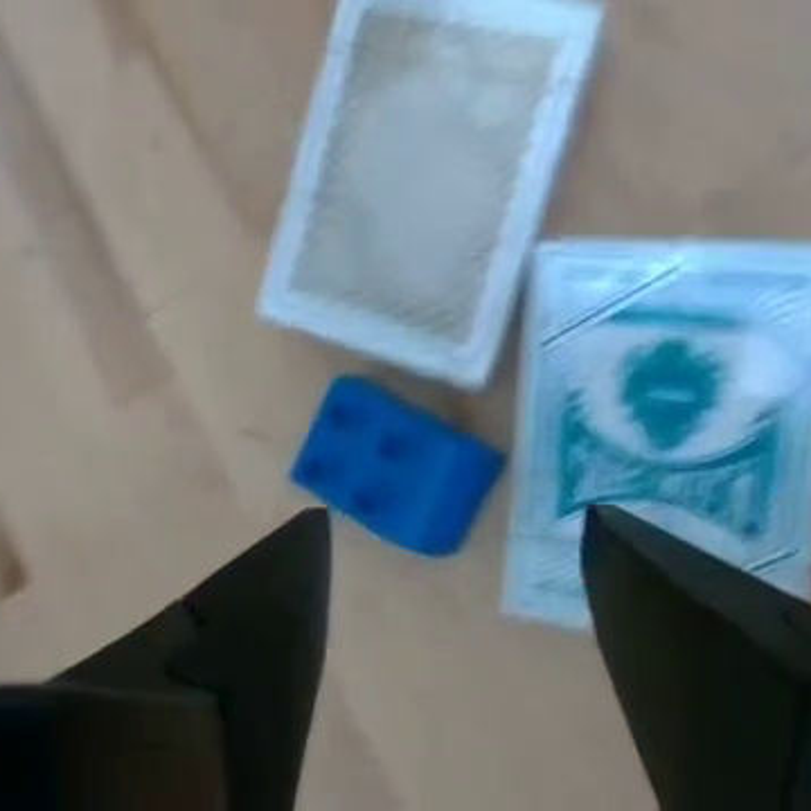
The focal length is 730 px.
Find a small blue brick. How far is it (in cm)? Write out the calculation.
Pixel: (404, 471)
Edge pixels: (314, 426), (476, 513)
Apparent span = sqrt((476 - 314)^2 + (513 - 426)^2) = 184 px
Real span: about 4.8 cm
Distance from the camera = focal length * real span / apparent span = 730 * 4.8 / 184 = 19.0 cm
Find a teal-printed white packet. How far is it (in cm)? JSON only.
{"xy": [683, 341], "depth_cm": 15.9}
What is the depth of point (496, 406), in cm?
19.4
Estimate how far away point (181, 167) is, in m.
0.223
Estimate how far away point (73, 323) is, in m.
0.243
